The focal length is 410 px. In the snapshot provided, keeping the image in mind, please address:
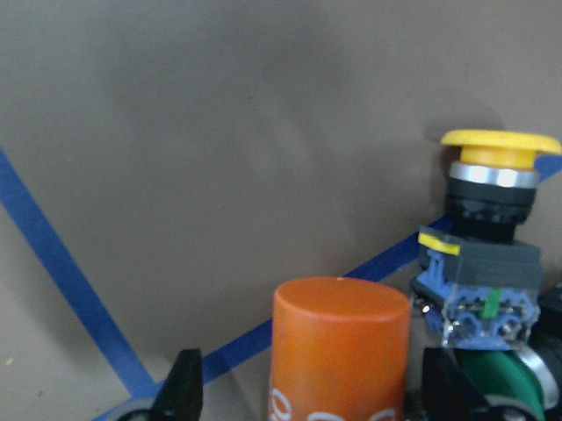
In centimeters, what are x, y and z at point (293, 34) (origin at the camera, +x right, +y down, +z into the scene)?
(0.3, -6.2, 14.4)

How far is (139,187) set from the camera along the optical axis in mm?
141

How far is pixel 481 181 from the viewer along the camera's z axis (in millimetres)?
135

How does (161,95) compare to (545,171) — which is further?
(545,171)

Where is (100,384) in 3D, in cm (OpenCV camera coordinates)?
(-6.6, 6.3, 14.6)

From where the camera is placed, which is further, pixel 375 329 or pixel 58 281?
pixel 58 281

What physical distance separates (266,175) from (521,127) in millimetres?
105

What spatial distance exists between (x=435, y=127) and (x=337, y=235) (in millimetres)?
57

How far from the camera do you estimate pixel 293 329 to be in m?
0.118

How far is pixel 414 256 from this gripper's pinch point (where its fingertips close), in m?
0.056

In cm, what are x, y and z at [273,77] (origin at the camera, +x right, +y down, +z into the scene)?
(-0.4, -4.7, 14.5)

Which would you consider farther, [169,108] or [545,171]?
[545,171]

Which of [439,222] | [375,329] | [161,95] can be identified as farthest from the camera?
[439,222]

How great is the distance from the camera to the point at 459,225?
14.1 cm

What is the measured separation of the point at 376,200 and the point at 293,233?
0.034 m

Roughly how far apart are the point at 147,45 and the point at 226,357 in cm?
11.4

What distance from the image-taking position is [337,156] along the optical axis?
0.498 ft

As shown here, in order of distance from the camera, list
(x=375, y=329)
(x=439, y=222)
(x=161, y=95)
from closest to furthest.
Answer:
(x=375, y=329) → (x=161, y=95) → (x=439, y=222)

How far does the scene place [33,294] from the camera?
0.455ft

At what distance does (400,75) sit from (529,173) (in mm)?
57

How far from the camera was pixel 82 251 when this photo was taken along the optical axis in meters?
0.140

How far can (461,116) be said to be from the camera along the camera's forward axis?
15.9 cm

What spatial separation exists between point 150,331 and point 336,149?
3.74 inches

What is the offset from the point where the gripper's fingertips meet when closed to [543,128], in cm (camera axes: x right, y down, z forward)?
(9.4, -9.2, 0.5)

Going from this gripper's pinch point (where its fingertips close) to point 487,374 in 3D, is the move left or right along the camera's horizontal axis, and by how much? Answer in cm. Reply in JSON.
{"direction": "right", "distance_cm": 5.9}

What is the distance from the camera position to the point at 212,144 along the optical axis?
0.471 ft
